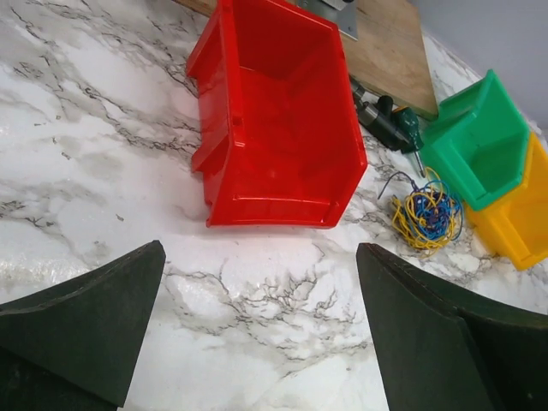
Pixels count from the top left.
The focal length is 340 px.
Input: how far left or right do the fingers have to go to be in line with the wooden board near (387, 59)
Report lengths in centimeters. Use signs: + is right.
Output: 16.3
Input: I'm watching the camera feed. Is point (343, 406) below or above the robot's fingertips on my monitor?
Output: below
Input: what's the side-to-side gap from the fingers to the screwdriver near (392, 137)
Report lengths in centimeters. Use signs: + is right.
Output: 15.0
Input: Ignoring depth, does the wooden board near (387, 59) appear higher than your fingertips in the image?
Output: yes
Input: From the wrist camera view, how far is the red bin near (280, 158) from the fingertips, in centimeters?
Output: 18.7
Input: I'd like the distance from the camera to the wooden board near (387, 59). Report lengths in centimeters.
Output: 47.0
